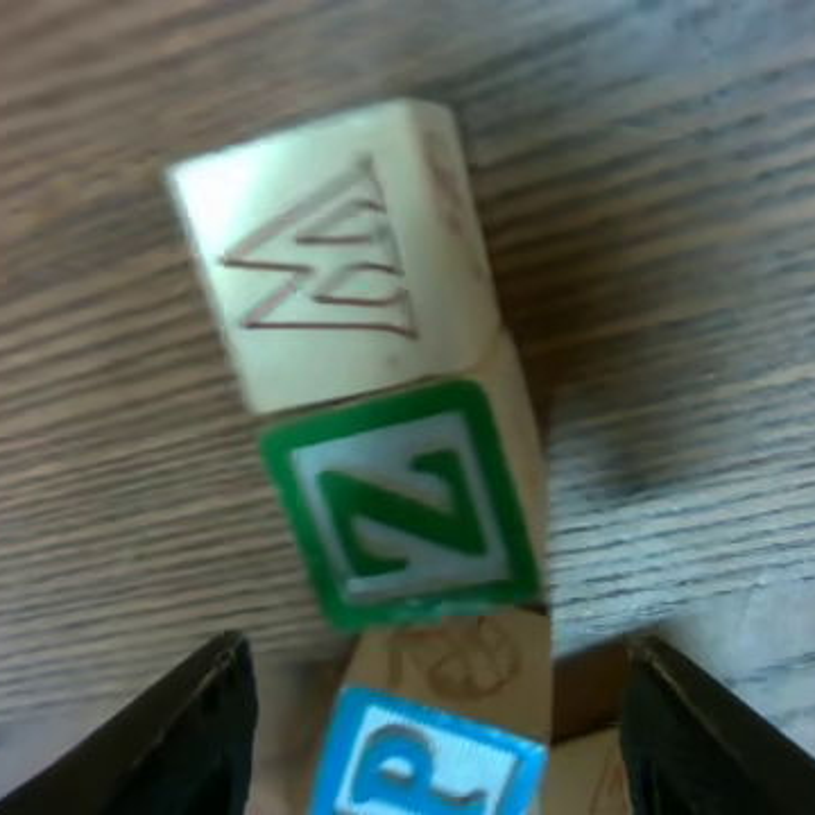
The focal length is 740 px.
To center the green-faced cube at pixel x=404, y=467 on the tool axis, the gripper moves 0.1in left and 1.1in up.
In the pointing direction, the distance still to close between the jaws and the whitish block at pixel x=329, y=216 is 0.4in.
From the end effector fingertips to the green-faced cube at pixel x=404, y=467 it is 1.1in.
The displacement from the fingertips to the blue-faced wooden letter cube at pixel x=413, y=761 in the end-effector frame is 0.1in left, 0.7in down and 0.0in forward.
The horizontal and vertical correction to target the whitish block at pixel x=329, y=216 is 0.5in left and 2.2in up.
